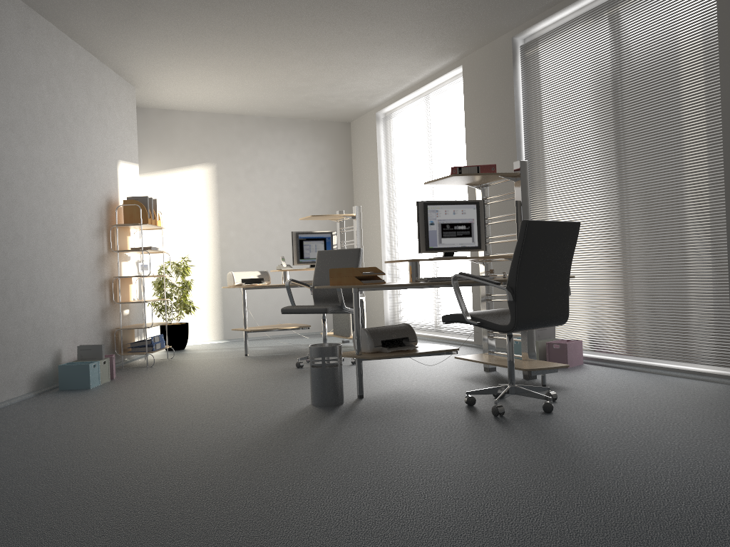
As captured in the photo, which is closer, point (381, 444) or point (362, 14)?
point (381, 444)

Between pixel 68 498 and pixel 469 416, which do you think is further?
pixel 469 416

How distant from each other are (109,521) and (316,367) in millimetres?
1992

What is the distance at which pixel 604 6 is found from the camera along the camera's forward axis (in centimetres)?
494

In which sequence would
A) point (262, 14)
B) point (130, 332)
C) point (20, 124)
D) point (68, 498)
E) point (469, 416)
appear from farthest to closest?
point (130, 332) > point (262, 14) > point (20, 124) > point (469, 416) > point (68, 498)

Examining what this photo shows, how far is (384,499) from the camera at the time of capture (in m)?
2.23

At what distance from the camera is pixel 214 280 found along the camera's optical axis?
8194 millimetres

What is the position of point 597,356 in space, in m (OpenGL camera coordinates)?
(1.88, -0.67, -5.14)

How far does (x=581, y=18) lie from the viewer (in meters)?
5.14

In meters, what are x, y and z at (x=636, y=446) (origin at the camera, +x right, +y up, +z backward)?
(1.18, -0.75, -2.74)

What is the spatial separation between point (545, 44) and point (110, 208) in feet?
14.4

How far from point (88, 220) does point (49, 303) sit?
1027 mm

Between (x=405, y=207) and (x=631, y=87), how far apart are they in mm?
3739

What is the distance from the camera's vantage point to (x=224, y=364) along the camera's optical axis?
6026 mm

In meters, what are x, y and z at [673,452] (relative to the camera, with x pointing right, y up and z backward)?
(1.29, -0.75, -2.64)

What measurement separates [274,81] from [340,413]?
457 centimetres

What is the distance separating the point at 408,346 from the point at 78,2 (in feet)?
12.0

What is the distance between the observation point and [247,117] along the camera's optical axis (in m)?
8.42

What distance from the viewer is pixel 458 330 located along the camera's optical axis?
709 cm

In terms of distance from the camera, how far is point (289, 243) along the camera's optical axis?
28.3 ft

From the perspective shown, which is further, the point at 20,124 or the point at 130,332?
the point at 130,332

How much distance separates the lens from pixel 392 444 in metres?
2.94

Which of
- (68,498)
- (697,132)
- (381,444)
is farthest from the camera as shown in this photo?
(697,132)
